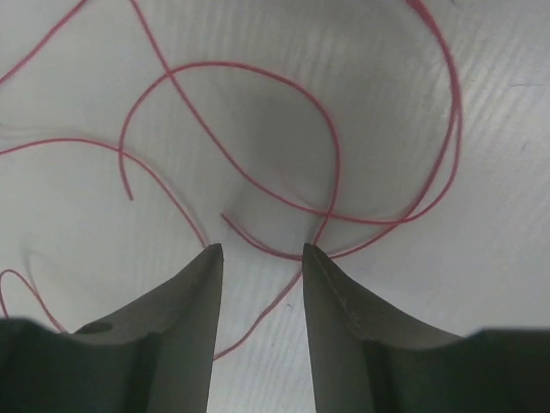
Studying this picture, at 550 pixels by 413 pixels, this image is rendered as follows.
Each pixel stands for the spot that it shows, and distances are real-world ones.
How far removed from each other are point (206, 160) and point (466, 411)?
0.446 feet

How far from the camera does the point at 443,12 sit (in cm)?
12.8

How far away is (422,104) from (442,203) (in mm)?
38

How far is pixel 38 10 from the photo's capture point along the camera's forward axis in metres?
0.148

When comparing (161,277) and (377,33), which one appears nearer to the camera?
(377,33)

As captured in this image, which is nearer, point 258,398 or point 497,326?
point 497,326

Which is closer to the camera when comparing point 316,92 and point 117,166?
point 316,92

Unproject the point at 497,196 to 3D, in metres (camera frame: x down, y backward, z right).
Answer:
(-0.004, -0.146, 0.081)

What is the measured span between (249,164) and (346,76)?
0.049 m

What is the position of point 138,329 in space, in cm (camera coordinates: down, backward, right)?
(2.2, -7.1, -2.5)

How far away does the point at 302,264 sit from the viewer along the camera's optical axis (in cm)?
15.9

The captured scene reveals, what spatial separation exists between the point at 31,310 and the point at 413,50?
22.1cm

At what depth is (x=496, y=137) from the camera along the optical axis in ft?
0.456

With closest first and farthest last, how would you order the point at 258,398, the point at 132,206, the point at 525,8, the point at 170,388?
the point at 170,388 → the point at 525,8 → the point at 132,206 → the point at 258,398

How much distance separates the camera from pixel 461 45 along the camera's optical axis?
0.131 meters

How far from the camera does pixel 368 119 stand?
14.4 cm

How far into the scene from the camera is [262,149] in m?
0.154

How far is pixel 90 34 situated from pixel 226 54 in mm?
54

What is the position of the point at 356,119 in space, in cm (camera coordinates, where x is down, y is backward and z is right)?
(-3.2, -14.4, 3.0)

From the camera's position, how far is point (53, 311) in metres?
0.205

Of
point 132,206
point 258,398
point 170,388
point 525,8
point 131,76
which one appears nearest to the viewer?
point 170,388

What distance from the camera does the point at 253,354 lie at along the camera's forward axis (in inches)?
7.61

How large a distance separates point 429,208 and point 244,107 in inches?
3.14
